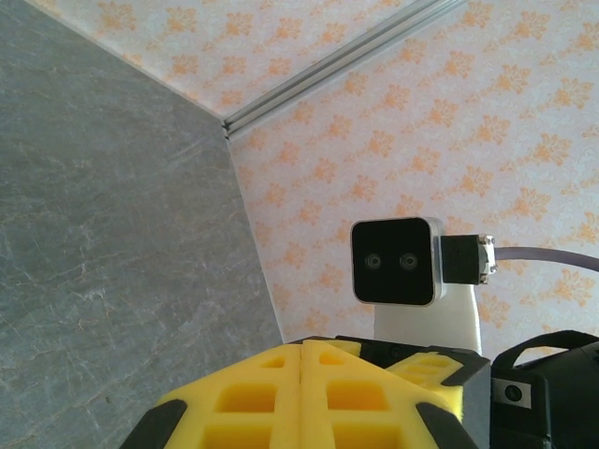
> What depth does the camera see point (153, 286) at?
about 44.7 cm
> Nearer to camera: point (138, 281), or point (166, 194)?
point (138, 281)
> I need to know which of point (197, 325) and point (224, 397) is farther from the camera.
point (197, 325)
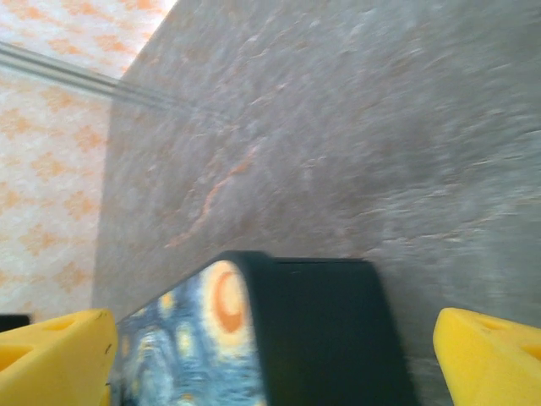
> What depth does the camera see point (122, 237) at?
about 49.5 cm
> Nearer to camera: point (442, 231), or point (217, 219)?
point (442, 231)
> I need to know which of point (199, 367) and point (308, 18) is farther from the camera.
point (308, 18)
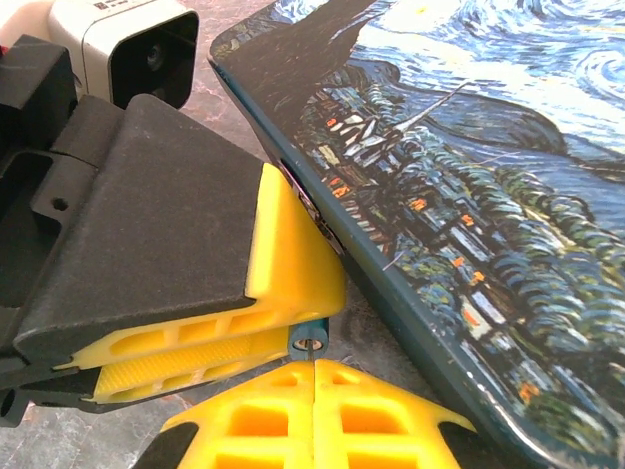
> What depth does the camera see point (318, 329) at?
about 10.4 cm
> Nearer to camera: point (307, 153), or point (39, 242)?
point (39, 242)
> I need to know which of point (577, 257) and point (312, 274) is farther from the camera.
point (312, 274)
